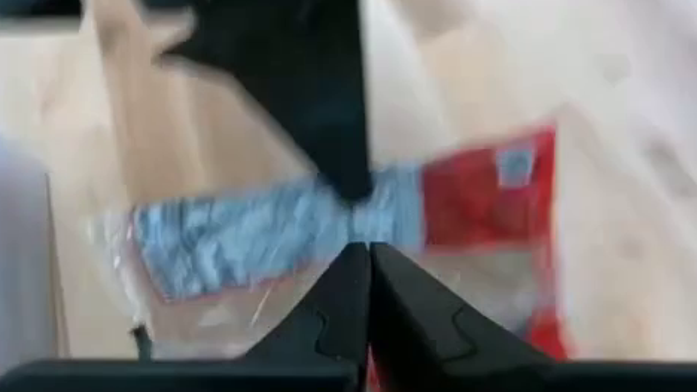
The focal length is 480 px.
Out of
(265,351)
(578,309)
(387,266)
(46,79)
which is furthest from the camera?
(46,79)

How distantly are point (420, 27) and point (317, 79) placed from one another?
0.142 meters

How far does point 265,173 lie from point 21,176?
0.428 ft

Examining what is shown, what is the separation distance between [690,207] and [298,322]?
0.739 feet

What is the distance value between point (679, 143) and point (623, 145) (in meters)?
0.025

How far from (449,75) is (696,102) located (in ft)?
0.389

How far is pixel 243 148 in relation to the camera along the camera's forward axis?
0.257m

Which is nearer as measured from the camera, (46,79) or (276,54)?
(276,54)

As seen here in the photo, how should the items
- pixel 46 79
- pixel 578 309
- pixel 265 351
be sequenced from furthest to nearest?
pixel 46 79
pixel 578 309
pixel 265 351

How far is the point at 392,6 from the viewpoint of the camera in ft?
0.908

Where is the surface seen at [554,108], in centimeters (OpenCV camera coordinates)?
(10.3, -4.4, 24.8)

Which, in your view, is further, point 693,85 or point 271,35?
point 693,85

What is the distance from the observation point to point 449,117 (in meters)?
0.251

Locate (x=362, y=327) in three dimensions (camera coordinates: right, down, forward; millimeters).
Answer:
(2, 18, 69)

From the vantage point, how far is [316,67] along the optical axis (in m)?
0.149

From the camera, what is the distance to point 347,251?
0.100 m

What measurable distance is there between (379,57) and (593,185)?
4.95 inches

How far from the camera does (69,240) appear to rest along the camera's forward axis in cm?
24.9

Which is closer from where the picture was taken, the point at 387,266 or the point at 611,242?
the point at 387,266

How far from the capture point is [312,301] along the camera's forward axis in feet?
0.249

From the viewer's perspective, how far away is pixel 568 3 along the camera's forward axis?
266 millimetres

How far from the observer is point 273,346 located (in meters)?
0.063

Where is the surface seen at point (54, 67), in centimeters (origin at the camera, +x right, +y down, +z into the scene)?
(-18.2, -7.9, 28.7)
